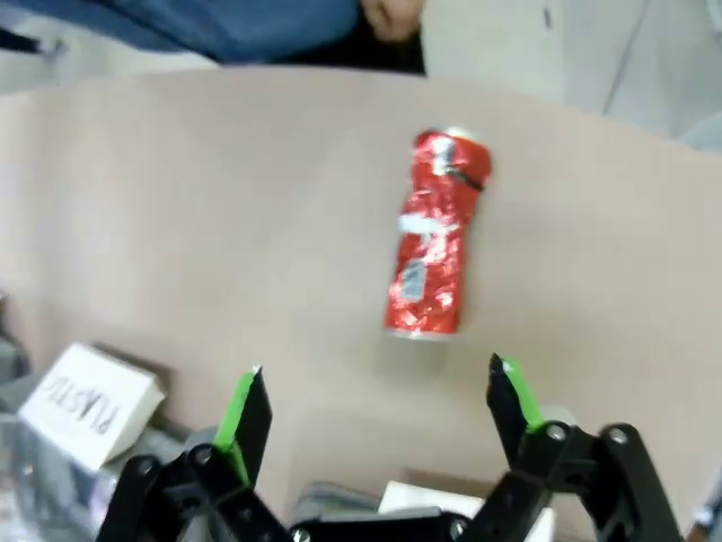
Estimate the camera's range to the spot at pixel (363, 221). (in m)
It's roughly 0.302 m from the lens.

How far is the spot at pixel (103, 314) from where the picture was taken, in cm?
I'd estimate 37.1 cm.

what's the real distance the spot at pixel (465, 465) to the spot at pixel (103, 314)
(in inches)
Looks like 14.8 in.

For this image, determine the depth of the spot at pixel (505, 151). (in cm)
Somewhere near 27.5 cm.

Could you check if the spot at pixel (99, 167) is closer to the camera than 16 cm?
nope

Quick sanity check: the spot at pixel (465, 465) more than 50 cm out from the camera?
nope

